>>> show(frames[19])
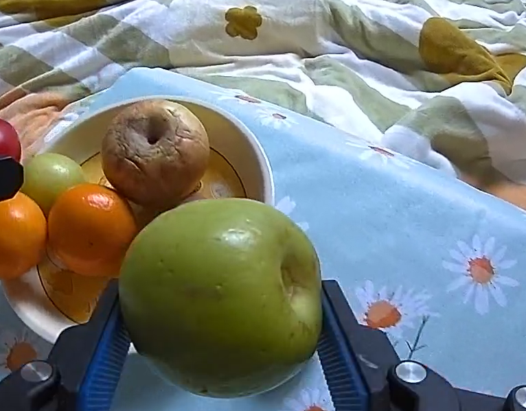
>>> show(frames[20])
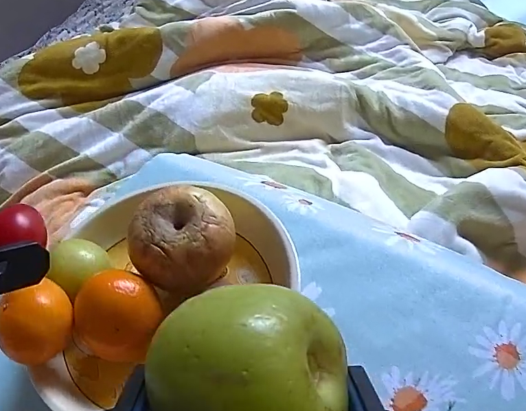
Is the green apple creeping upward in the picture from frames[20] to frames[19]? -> yes
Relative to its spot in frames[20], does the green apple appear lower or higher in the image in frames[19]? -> higher
